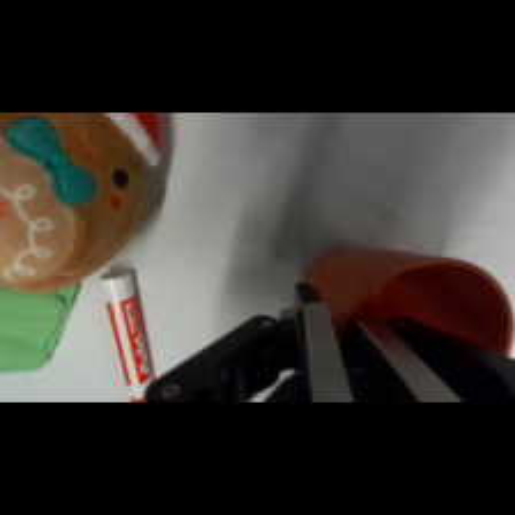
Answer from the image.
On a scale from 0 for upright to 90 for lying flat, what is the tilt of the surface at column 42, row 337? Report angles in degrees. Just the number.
50
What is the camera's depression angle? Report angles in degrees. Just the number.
75
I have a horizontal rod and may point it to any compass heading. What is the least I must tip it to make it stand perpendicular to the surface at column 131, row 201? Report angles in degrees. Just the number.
20
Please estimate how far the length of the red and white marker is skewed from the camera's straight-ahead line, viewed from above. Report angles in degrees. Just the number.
8
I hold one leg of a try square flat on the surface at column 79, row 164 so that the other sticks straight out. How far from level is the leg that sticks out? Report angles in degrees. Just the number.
46
